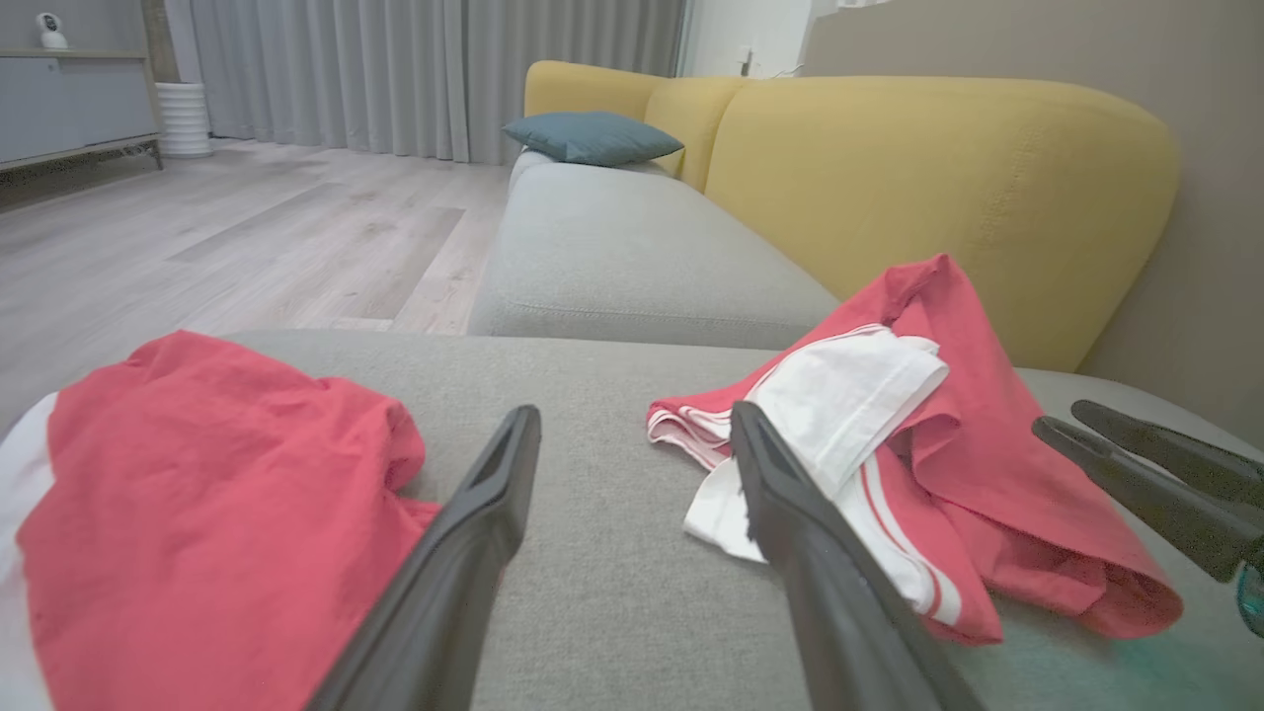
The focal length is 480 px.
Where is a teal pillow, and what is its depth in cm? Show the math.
Position in the image: (603, 139)
Opposite edges: (513, 139), (674, 139)
Span in the image = 674 - 513 = 161 px
Actual span ≈ 57.3 cm
Depth = focal length · actual span / span in the image = 480 · 57.3 / 161 = 170.8 cm
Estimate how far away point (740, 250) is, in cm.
86.4
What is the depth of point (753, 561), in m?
0.24
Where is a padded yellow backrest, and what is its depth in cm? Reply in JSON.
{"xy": [880, 171], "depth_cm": 75.5}
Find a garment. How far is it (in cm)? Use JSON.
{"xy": [221, 529], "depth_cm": 19.4}
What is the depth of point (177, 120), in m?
2.35
